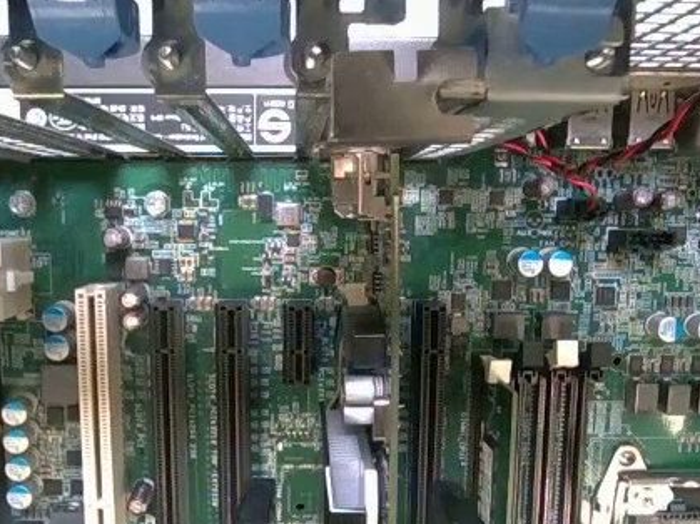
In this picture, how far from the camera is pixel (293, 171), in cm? Approx. 20.3 centimeters.
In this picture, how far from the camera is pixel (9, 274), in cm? Approx. 18.1 centimeters.
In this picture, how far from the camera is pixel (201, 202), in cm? Approx. 20.1 centimeters.
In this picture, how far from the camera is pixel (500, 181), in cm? Approx. 20.8 centimeters.
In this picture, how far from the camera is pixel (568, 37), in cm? Approx. 8.7 centimeters.
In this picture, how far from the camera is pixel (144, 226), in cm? Approx. 20.1 centimeters.
